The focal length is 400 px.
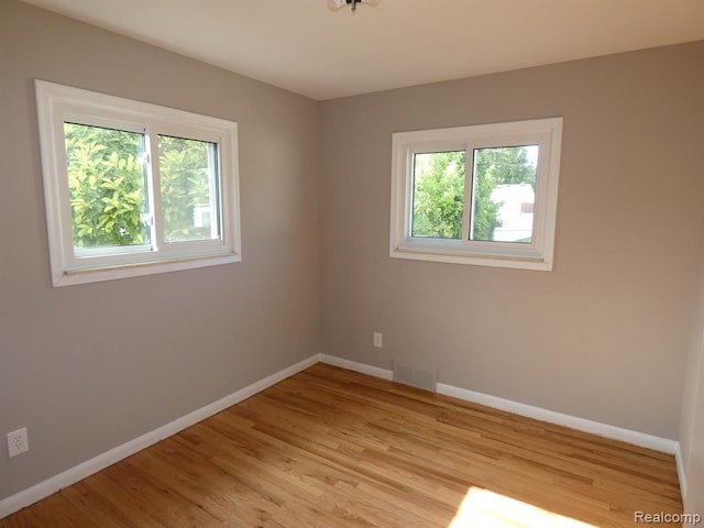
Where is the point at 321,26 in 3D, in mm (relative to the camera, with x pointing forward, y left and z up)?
(2045, 156, 1221)

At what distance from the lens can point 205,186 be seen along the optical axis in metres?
2.78

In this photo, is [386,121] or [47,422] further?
[386,121]

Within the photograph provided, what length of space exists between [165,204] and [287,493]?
184 cm

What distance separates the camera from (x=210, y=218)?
2836mm

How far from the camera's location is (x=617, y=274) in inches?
97.6

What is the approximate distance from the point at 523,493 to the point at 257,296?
86.2 inches

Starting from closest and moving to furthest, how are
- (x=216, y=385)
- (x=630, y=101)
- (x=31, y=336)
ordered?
(x=31, y=336) < (x=630, y=101) < (x=216, y=385)

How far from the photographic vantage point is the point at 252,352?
3.16m

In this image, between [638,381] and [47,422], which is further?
[638,381]

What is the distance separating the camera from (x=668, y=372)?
2408mm

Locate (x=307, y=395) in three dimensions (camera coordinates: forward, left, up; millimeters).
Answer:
(3176, 356, -1051)

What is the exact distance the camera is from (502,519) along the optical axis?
192cm

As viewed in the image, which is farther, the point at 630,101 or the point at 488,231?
the point at 488,231

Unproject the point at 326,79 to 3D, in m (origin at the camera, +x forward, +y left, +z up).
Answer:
(2.93, 0.19, 1.36)

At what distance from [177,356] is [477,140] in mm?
2569

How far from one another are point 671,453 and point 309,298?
2806mm

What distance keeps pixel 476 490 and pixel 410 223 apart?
197 cm

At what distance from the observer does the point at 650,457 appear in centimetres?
240

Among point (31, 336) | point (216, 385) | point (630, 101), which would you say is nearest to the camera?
point (31, 336)

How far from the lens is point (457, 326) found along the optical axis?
3.09m

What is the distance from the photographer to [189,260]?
8.57 feet

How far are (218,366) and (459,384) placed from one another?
6.06 feet
